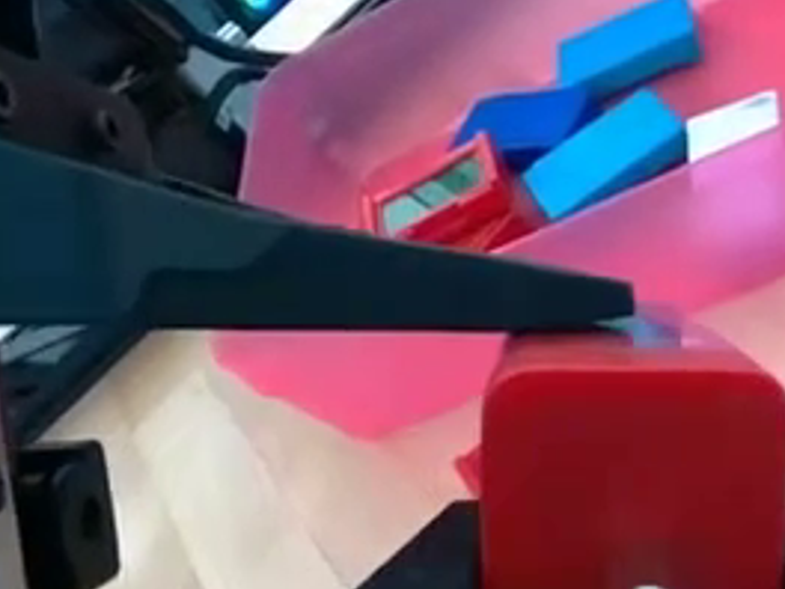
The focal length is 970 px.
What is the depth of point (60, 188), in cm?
11.1
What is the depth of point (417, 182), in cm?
39.8
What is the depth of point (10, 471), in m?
0.12
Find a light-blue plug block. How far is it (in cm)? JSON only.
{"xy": [628, 147], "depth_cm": 37.1}
